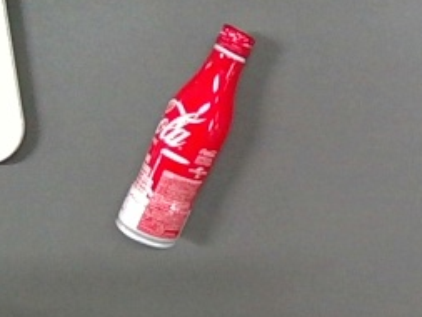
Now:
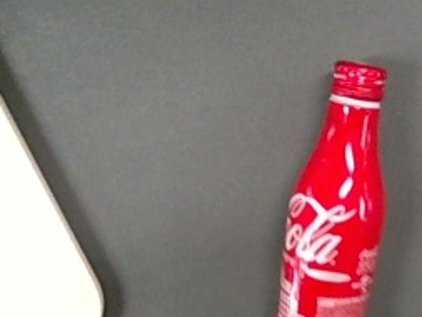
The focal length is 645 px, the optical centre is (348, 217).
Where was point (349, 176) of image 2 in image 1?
[210, 98]
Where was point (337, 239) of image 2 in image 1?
[187, 134]
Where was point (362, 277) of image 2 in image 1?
[198, 167]
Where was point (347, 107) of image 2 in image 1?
[223, 54]
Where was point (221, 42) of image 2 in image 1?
out of view
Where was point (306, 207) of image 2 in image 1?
[174, 108]
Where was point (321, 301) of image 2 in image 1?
[165, 172]
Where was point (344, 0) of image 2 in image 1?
out of view
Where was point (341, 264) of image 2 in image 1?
[185, 151]
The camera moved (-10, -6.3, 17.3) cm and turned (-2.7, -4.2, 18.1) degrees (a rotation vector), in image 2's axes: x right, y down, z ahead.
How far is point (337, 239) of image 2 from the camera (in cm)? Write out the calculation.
Match in image 1: (187, 134)
Lens distortion: small
Corrected for the turn = (187, 134) rotated by (2.7, 4.2, -18.1) degrees = (213, 151)
Disparity in x = 213 - 337 = -124 px
Pixels from centre = 213 - 348 = -135 px
Depth = (focal length * move right - pixels from centre * move ahead) / disparity = (645 * (-10) - (-135) * 17.3) / (-124) = (-6450 - (-2335.5)) / (-124) = -4114.5 / (-124) = 33.2 cm
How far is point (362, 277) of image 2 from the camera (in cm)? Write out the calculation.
Match in image 1: (198, 167)
Lens distortion: small
Corrected for the turn = (198, 167) rotated by (2.7, 4.2, -18.1) degrees = (233, 179)
Disparity in x = 233 - 362 = -129 px
Pixels from centre = 233 - 348 = -115 px
Depth = (focal length * move right - pixels from centre * move ahead) / disparity = (645 * (-10) - (-115) * 17.3) / (-129) = (-6450 - (-1989.5)) / (-129) = -4460.5 / (-129) = 34.6 cm
